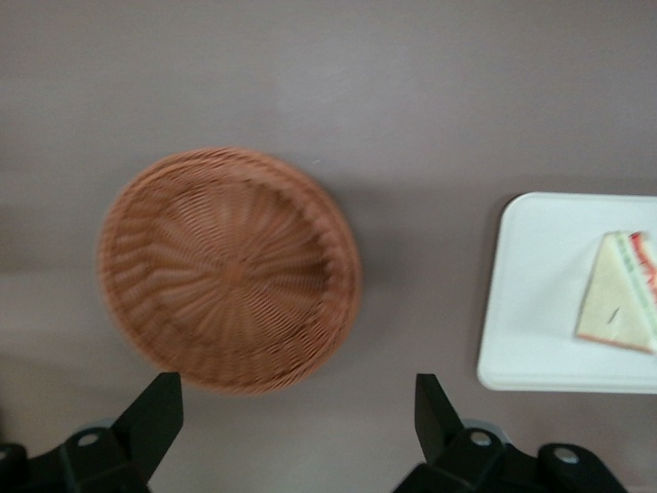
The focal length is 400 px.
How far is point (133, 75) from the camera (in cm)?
43.5
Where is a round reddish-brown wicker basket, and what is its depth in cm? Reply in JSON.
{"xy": [229, 264], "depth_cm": 48.5}
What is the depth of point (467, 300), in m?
0.509
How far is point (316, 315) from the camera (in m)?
0.491
